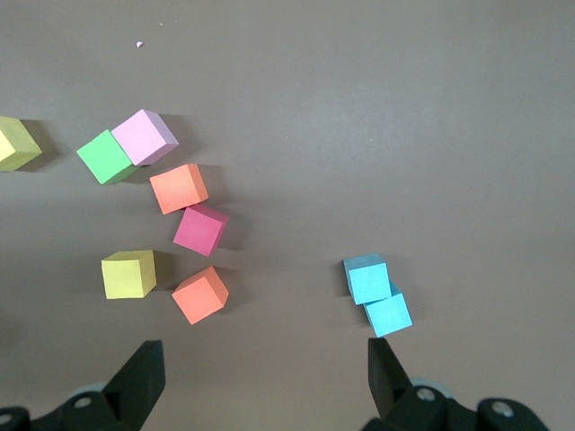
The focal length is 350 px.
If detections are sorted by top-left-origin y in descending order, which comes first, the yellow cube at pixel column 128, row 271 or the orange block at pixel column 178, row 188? The yellow cube
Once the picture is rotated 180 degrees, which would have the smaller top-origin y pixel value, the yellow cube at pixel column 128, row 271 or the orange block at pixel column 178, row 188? The yellow cube
